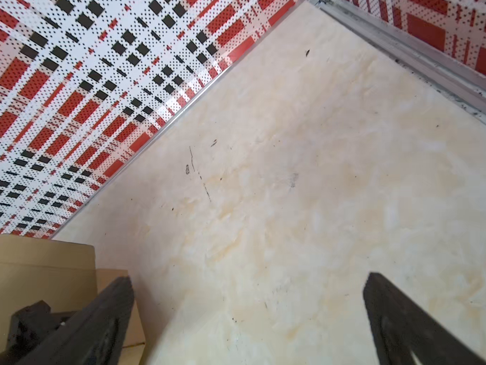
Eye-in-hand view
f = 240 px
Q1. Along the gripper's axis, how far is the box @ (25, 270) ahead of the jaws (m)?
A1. 0.162 meters ahead.

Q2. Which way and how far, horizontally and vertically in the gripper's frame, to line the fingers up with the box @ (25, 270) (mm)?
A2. You'd move 295 millimeters left and 186 millimeters down.

